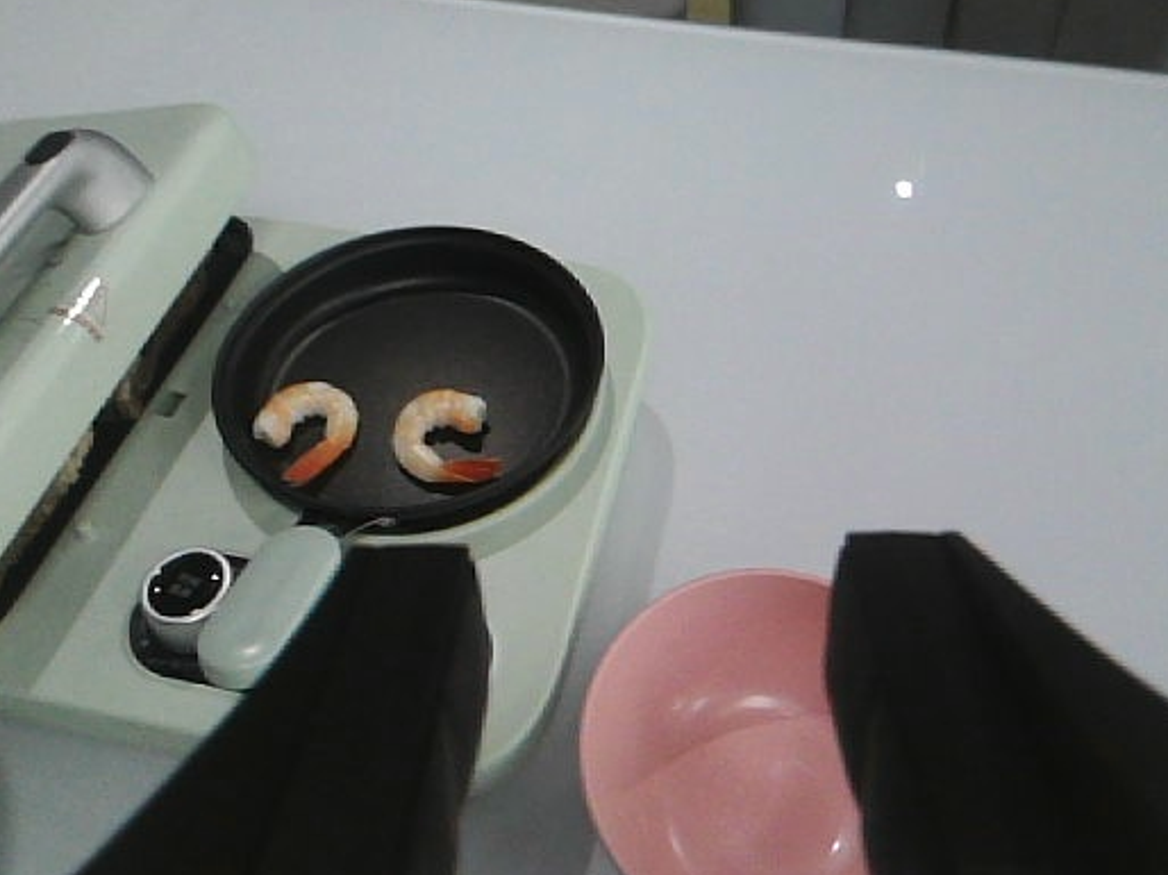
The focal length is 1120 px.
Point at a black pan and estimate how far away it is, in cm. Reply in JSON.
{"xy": [396, 314], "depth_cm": 52.5}
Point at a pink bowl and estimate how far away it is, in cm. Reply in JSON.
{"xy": [710, 746], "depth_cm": 40.3}
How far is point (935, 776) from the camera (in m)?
0.08
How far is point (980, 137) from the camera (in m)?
0.71
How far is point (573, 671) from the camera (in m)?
0.46
